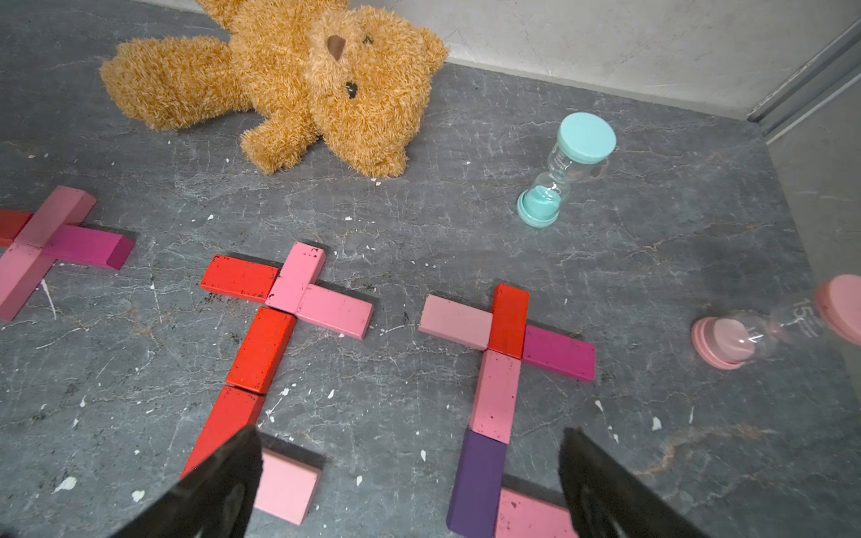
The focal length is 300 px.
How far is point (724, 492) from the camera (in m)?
0.233
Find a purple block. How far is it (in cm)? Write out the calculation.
Location: (480, 484)
Endpoints: (454, 480), (500, 489)
Size in pixels = √((500 − 454)² + (489 − 480)²) = 47 px
Physical size ≈ 3.3 cm
Distance from the camera = focal length × physical size / size in pixels = 300 × 3.3 / 47 = 21.1 cm
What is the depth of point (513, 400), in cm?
23.7
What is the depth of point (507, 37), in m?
0.407
